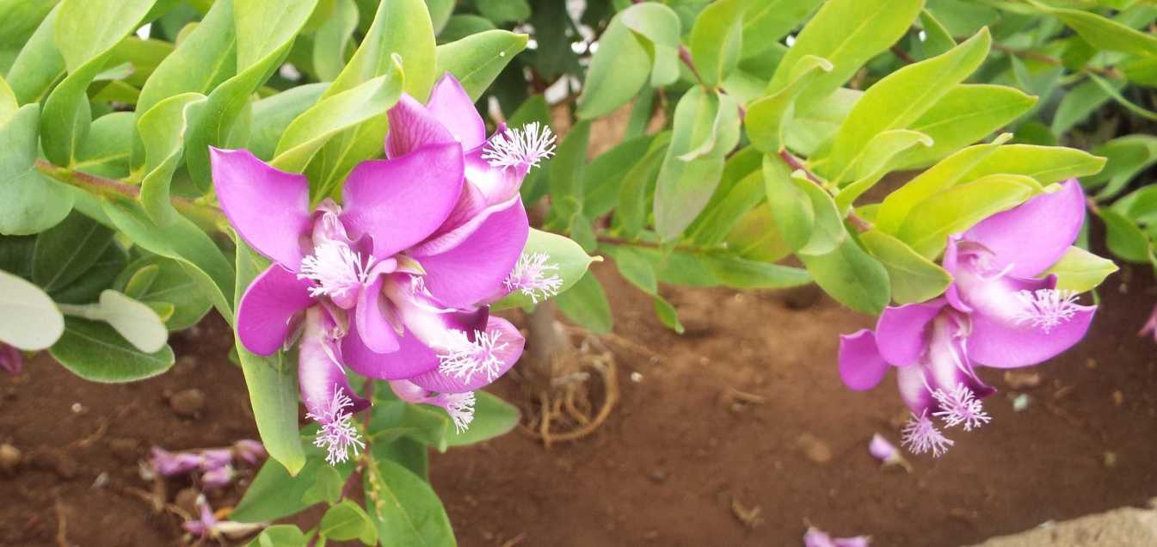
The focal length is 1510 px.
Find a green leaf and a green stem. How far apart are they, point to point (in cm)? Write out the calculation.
Green leaf: pixel (270, 382), depth ≈ 21.1 cm
Green stem: pixel (133, 193), depth ≈ 22.5 cm
Difference across the image ≈ 3.6 cm
Depth difference = 22.5 - 21.1 = 1.4 cm
Total distance = √(difference across the image² + depth difference²) = √(3.6² + 1.4²) = 3.9 cm
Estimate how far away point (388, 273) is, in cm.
20.4
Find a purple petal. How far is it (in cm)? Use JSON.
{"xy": [403, 197], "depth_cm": 20.1}
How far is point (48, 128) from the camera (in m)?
0.229
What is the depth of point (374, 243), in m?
0.204
